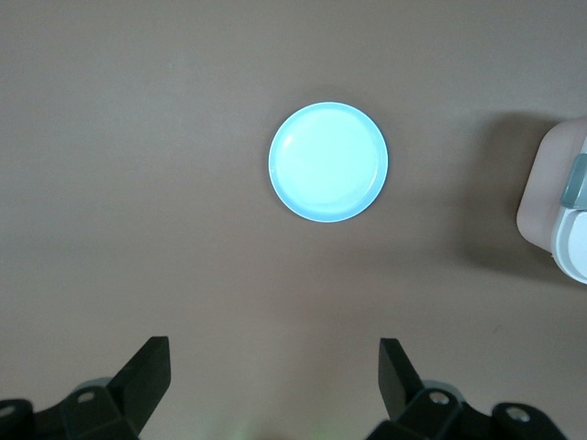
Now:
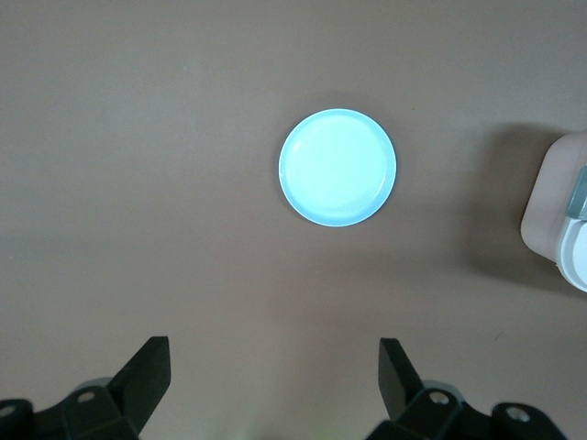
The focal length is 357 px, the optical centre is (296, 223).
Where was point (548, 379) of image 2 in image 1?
[548, 370]
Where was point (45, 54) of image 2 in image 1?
[27, 54]
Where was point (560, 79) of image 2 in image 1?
[554, 65]
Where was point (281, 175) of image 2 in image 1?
[271, 171]
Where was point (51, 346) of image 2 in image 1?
[46, 350]
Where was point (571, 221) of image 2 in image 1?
[566, 211]
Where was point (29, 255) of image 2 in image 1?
[20, 259]
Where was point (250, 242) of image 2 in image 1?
[243, 240]
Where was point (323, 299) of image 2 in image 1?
[318, 295]
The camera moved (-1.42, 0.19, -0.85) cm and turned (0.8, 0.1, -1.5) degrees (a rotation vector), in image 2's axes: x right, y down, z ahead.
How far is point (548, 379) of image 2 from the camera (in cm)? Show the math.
In image 1: (548, 370)
Lens distortion: small
With the camera's turn undone = (548, 370) rotated by (-0.8, -0.1, 1.5) degrees = (545, 382)
Shift in x = 545 - 548 = -3 px, too small to triangulate
Depth by eye ≈ 63.2 cm
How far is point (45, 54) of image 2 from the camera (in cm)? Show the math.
In image 1: (27, 54)
Lens distortion: small
With the camera's turn undone = (27, 54) rotated by (-0.8, -0.1, 1.5) degrees = (32, 53)
Shift in x = 32 - 45 = -13 px
Pixels from centre = 32 - 296 = -264 px
Depth = (focal length * move right - pixels from centre * move ahead) / shift = (357 * (-1.42) - (-264) * (-0.85)) / (-13) = (-506.94 - 224.4) / (-13) = -731.34 / (-13) = 56.3 cm
